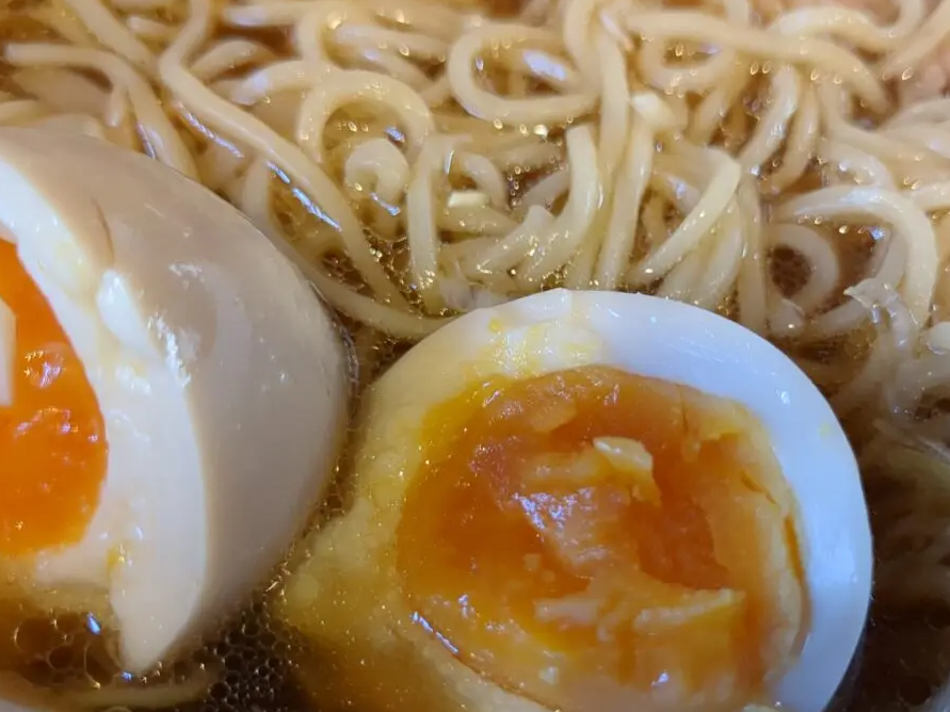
Ranking pixel (575,239) and pixel (638,596) by distance from the camera, which comes out farther?
My answer is pixel (575,239).
depth of the soft-boiled egg half seen at (590,556)
[cm]
Close to 12.2 cm.
Any idea how far the runny yolk seen at (606,547) is from pixel (770,490) (cm)?
My estimate is 1.6 cm.
distance from camera to the runny yolk seen at (606,547) (cm)?
Somewhere near 12.2 cm.
What's the depth of pixel (273,408) in this frame (cm)?
Estimated at 12.0 cm.
From this vantage point, how far off is pixel (770,490) (cm)?
Approximately 12.7 cm.
